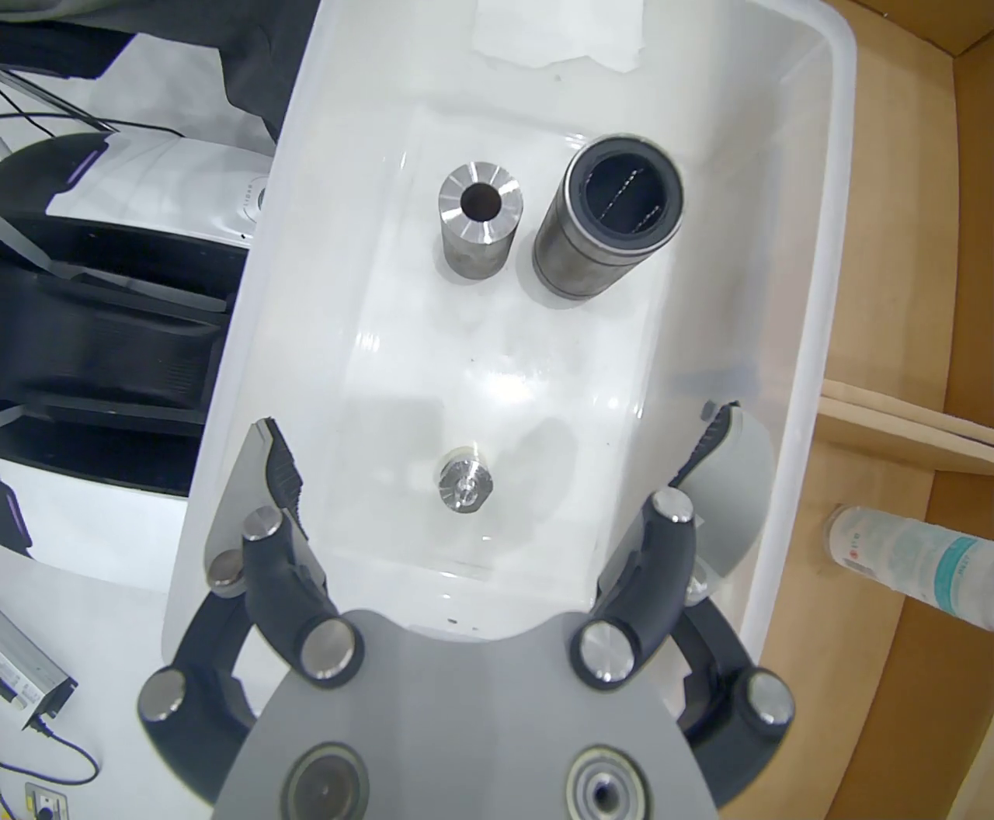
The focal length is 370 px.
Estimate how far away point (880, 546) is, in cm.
18.6
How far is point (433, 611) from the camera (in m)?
0.21
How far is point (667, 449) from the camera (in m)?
0.19
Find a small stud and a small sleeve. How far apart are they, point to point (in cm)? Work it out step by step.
Small stud: at (465, 485), depth ≈ 16.8 cm
Small sleeve: at (479, 221), depth ≈ 17.5 cm
Offset across the image ≈ 12.4 cm
Depth offset = 17.5 - 16.8 = 0.7 cm
Straight-line distance = √(offset across the image² + depth offset²) = √(12.4² + 0.7²) = 12.4 cm
